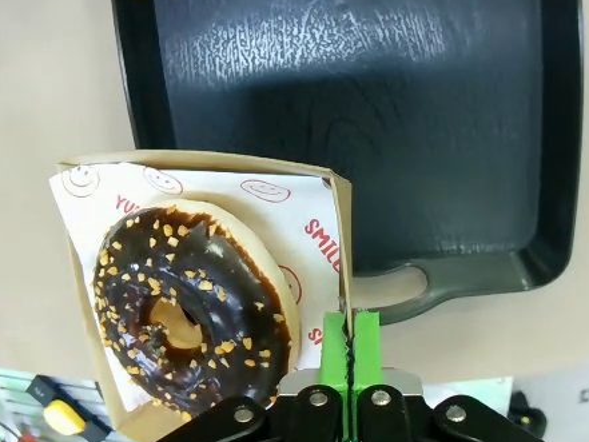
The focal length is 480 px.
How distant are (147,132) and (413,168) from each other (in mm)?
180

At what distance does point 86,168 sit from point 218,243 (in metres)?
0.064

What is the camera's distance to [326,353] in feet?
0.414

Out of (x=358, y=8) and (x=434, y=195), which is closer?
(x=358, y=8)

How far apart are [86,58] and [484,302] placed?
1.158 feet

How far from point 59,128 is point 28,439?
0.673 meters

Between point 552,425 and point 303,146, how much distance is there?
177.7cm

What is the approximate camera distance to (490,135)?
29.8 cm

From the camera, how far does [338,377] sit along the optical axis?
0.117 meters

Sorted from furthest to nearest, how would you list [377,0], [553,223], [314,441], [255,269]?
1. [553,223]
2. [377,0]
3. [255,269]
4. [314,441]

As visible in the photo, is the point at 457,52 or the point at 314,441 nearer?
the point at 314,441

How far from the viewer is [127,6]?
0.278 metres

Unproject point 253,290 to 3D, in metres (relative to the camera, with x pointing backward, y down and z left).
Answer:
(-0.148, 0.021, 0.013)

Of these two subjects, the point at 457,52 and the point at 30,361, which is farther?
the point at 30,361

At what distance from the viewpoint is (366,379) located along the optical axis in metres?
0.113

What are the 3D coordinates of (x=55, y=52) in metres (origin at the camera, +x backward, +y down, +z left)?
(-0.321, -0.124, 0.183)

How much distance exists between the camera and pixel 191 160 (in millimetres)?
163

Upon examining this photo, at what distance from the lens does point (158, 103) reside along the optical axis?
31.5cm

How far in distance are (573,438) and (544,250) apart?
1.782 metres

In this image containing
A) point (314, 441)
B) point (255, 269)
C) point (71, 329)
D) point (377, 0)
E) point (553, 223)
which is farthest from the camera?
point (71, 329)

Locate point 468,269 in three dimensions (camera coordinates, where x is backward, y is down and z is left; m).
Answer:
(-0.332, 0.035, -0.124)

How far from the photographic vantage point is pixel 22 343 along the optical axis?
453 mm

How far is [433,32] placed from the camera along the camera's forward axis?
0.910 ft
